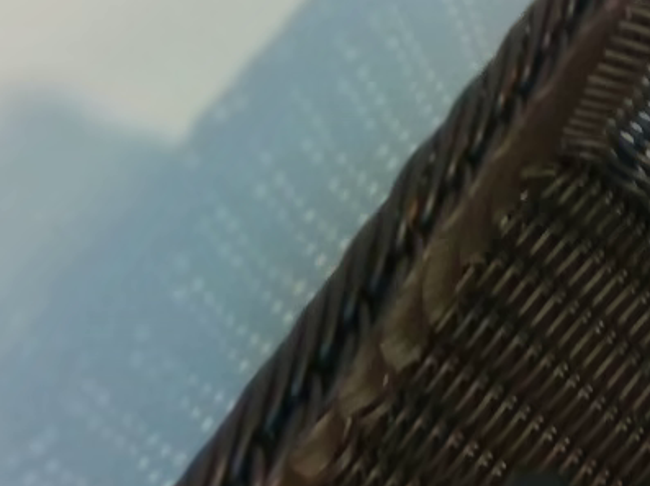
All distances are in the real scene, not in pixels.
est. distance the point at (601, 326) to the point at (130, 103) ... 6.7 inches
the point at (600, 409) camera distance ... 10.8 inches
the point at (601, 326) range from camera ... 11.0 inches
